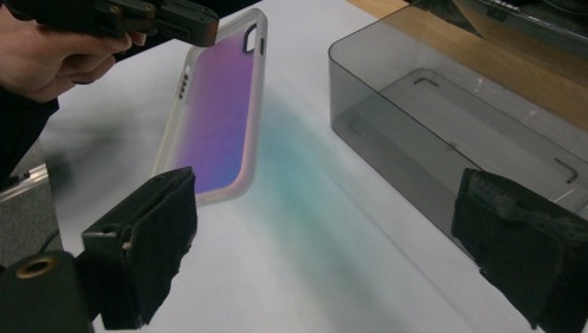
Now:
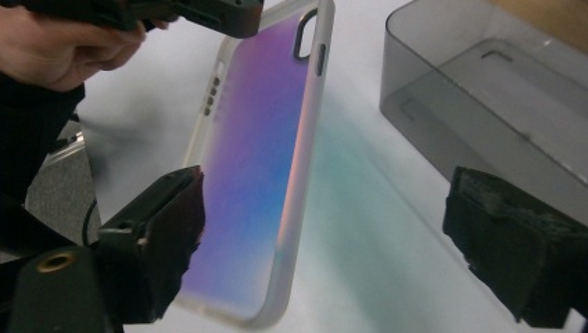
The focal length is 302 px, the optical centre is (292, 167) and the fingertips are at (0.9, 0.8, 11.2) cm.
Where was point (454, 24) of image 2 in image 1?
[387, 55]
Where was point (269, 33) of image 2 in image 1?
[223, 44]
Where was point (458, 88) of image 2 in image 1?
[397, 108]
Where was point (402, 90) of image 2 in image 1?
[350, 111]
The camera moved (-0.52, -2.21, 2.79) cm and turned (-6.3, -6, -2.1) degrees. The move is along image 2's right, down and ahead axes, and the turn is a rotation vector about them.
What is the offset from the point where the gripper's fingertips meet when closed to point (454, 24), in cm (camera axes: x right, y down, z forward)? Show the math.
In image 1: (387, 55)
Lens distortion: small
Corrected for the turn = (387, 55) rotated by (6.3, 6, 2.1) degrees = (434, 14)
Shift in x = 434 - 454 = -20 px
Pixels from centre = 434 - 292 = 142 px
Depth = (focal length * move right - pixels from centre * move ahead) / shift = (302 * (-0.52) - 142 * 2.79) / (-20) = (-157.04 - 396.18) / (-20) = -553.22 / (-20) = 27.7 cm
Right of the camera ~ 15.0 cm
Down from the camera ~ -13.2 cm
Offset = (right, down, depth) - fingertips = (15.0, -13.2, 27.7) - (0.9, 0.8, 11.2) = (14.1, -14.0, 16.5) cm
Between the fingers? no
